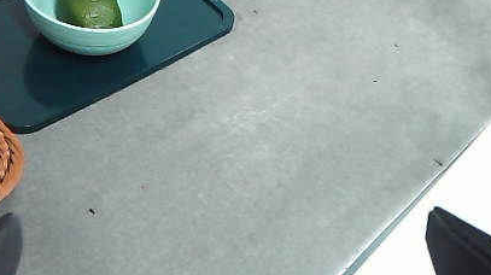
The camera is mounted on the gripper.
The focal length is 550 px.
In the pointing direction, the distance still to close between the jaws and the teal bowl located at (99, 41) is 35.8 cm.
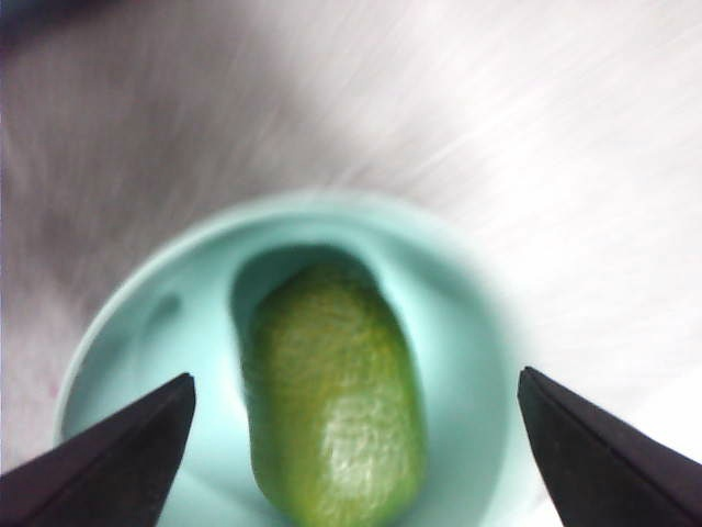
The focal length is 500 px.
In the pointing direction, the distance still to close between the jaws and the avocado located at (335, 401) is 1.6 cm.
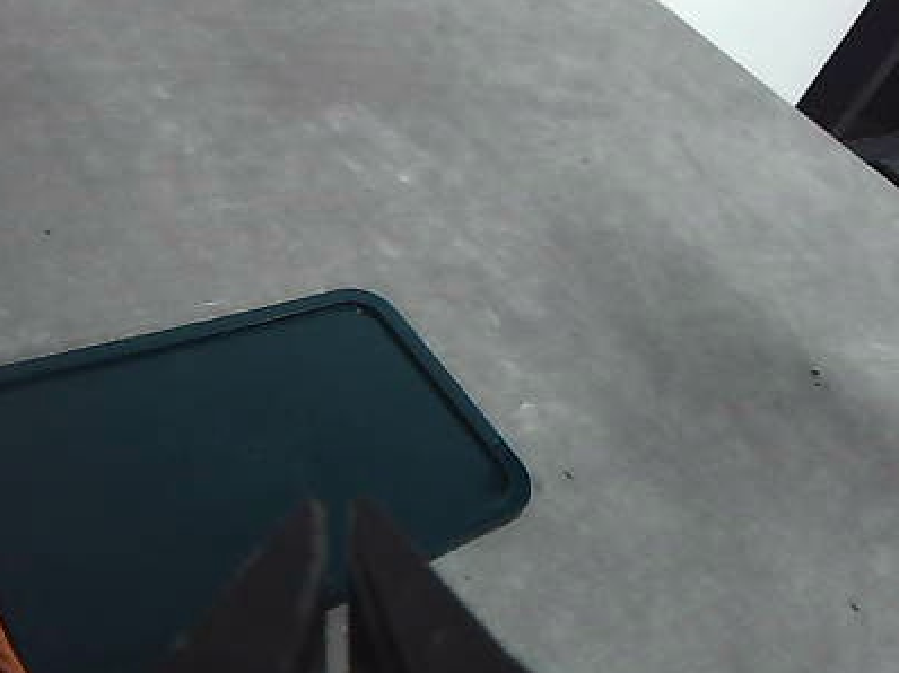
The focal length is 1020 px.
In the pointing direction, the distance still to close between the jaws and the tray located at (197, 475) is 30.4 cm.
